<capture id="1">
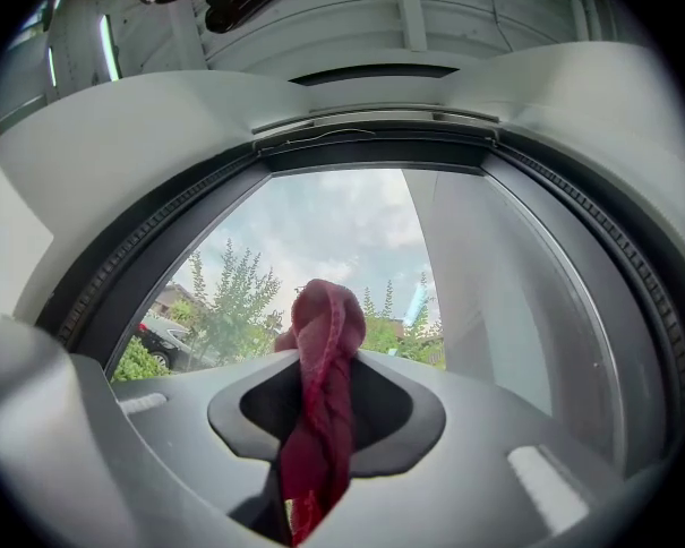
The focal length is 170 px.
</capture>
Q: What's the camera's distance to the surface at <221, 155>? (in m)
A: 0.320
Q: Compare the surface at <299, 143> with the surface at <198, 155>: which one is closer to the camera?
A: surface at <198, 155>
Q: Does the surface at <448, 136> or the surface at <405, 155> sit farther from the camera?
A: surface at <405, 155>
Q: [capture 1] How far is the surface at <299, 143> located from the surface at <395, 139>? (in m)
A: 0.245
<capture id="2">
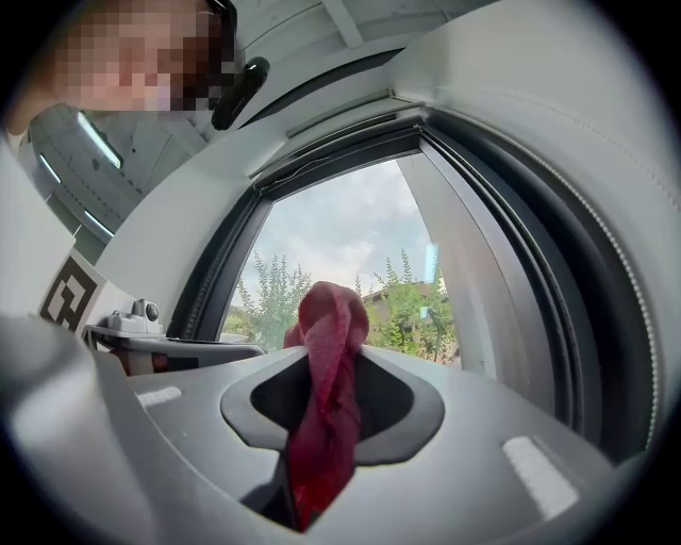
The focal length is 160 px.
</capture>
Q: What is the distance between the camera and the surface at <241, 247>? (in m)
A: 0.495
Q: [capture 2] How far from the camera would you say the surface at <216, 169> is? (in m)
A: 0.453
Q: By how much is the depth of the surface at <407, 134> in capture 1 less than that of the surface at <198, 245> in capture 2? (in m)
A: 0.073
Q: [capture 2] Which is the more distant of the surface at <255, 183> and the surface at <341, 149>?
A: surface at <255, 183>
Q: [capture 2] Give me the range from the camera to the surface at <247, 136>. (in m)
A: 0.591
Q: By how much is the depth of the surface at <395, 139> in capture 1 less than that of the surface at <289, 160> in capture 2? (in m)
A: 0.187
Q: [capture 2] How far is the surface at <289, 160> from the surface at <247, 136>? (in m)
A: 0.361
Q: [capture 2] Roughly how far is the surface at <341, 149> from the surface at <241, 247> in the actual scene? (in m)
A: 0.468
